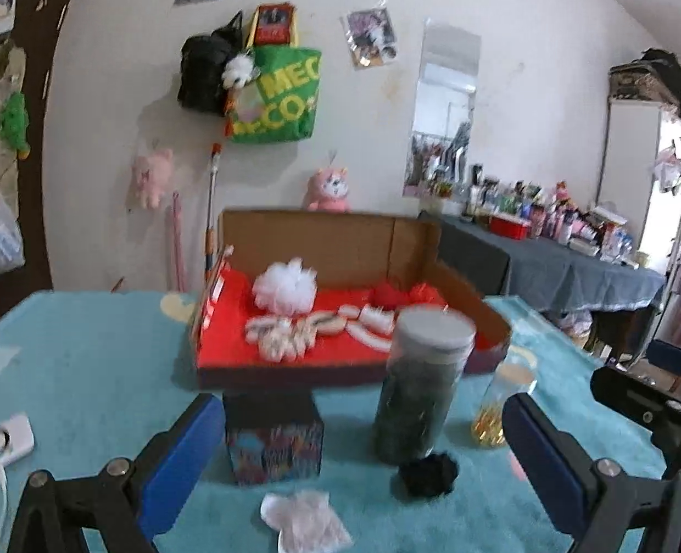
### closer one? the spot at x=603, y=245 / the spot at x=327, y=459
the spot at x=327, y=459

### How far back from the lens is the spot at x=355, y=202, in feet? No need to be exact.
approximately 5 feet

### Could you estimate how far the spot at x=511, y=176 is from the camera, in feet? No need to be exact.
approximately 5 feet

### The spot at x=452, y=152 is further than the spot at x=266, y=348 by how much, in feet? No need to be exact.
approximately 4 feet

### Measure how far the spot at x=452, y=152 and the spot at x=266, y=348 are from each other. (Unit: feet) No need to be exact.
approximately 5 feet

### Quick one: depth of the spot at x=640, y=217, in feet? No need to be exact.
approximately 4 feet

